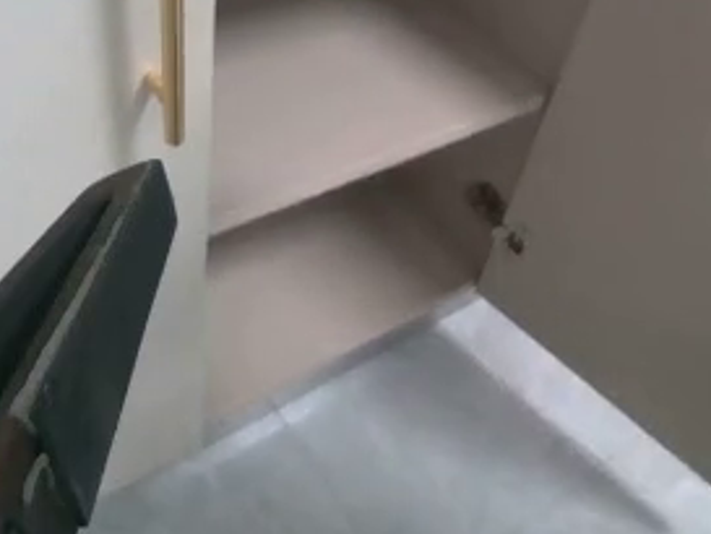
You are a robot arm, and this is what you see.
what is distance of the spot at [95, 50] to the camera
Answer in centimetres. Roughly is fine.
44 cm
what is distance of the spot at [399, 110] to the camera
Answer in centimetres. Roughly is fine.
77 cm
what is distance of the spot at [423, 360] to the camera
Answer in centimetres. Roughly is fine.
108 cm
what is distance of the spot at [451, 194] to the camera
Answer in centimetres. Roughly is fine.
99 cm
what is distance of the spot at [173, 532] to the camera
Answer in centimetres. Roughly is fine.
92 cm
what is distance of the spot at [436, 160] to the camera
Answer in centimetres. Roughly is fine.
99 cm
